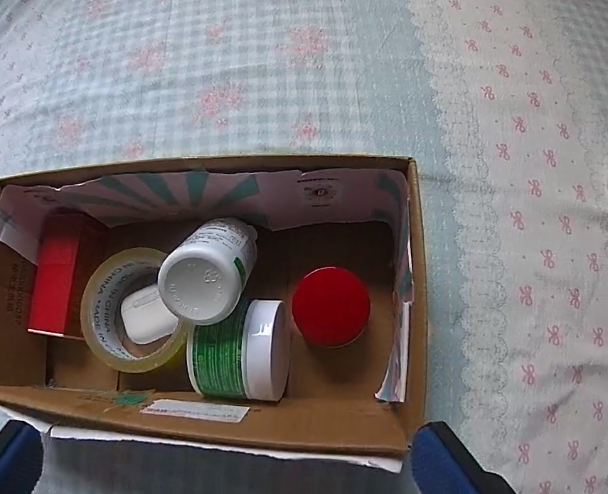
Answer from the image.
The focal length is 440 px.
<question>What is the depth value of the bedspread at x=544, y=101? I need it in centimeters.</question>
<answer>34.9 cm</answer>
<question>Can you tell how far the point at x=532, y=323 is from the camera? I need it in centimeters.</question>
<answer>30.1 cm</answer>
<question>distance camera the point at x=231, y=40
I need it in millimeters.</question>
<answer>404 mm</answer>
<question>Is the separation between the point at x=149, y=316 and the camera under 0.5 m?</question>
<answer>yes</answer>
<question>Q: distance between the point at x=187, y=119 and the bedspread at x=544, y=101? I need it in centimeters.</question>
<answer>33.4 cm</answer>
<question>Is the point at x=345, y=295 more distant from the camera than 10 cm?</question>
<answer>yes</answer>
